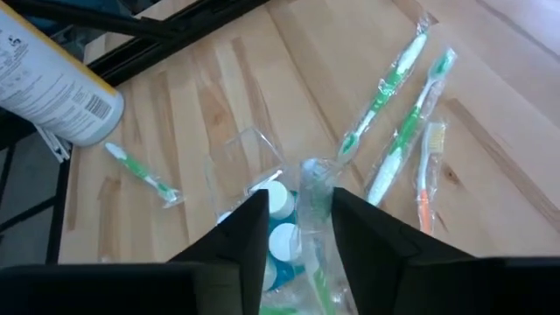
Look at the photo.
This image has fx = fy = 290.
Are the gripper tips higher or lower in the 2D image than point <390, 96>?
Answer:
lower
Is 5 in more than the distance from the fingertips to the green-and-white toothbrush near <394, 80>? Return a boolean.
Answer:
false
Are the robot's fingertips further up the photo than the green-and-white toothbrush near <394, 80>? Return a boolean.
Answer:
false
